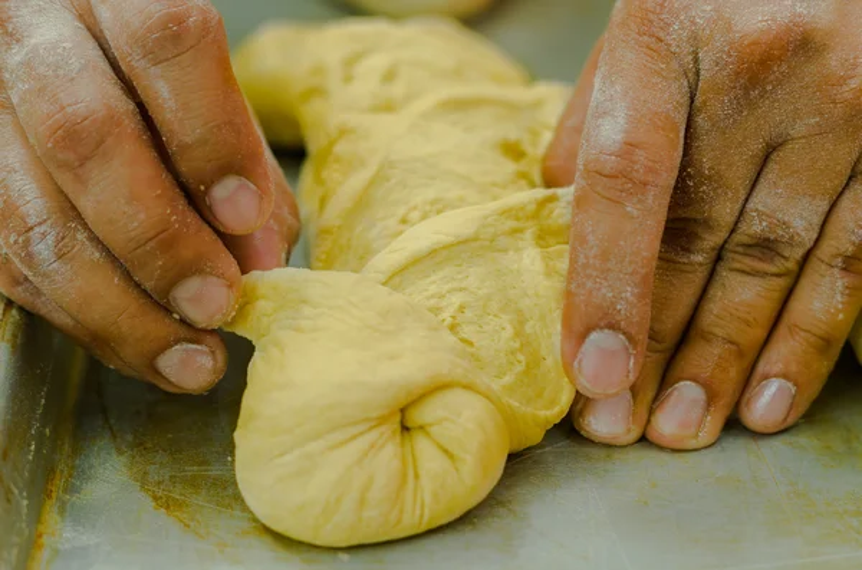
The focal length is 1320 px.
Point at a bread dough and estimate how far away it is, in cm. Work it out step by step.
Pixel: (401, 282)
Endpoints: (375, 540), (427, 19)
Span in pixels = √((427 - 375)² + (540 - 19)²) = 524 px
Physical span ≈ 12.5 cm
Depth = focal length · physical span / span in pixels = 1320 · 12.5 / 524 = 31.5 cm
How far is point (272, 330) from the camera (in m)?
0.305
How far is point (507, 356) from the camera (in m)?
0.311
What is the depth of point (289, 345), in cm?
29.9
